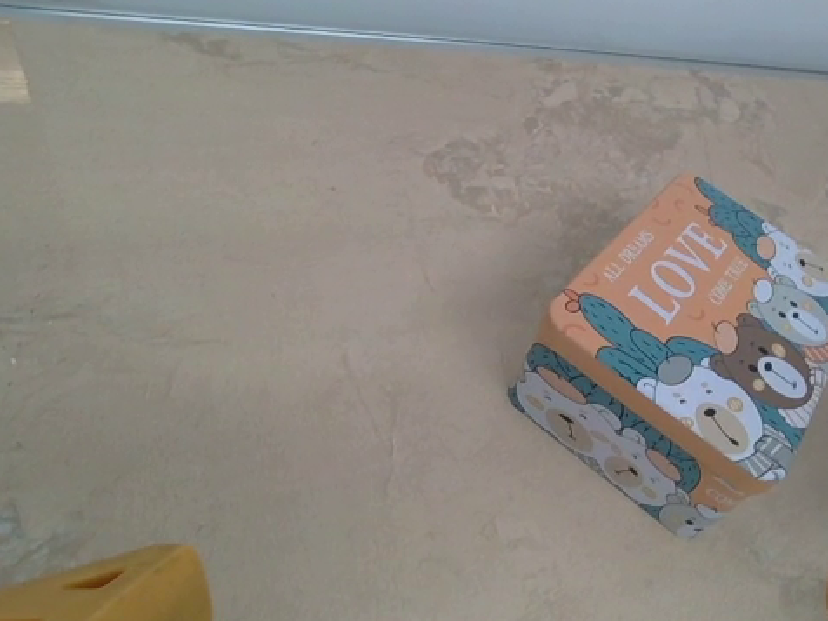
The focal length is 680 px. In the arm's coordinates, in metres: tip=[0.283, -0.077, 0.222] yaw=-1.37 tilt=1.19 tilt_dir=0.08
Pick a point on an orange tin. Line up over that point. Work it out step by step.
Orange tin: pixel (681, 359)
Where the gripper would land: below the picture
Offset right in the picture ≈ 0.121 m
Offset up in the picture ≈ 0.160 m
Picture right, in the arm's axes = (cos(yaw), sin(yaw)) = (cos(-1.37), sin(-1.37)) = (0.199, -0.980)
Picture up, in the arm's axes = (-sin(yaw), cos(yaw)) = (0.980, 0.199)
Move = offset right × picture right + offset up × picture up = 0.121 × (0.199, -0.980) + 0.160 × (0.980, 0.199) = (0.181, -0.087) m
Target = tip + move = (0.283, -0.077) + (0.181, -0.087) = (0.464, -0.164) m
Distance to move = √(0.181² + (-0.087)²) = 0.201 m
Lined up already (within 0.02 m)? 0.201 ≥ 0.02, so no
